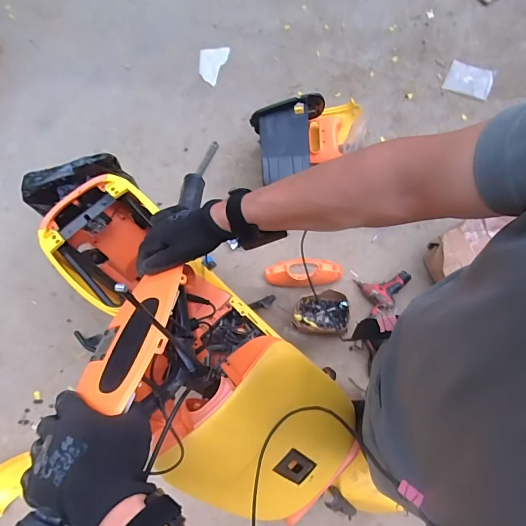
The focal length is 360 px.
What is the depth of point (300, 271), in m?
1.381
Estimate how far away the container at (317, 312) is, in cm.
140.9
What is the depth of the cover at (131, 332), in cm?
43.1
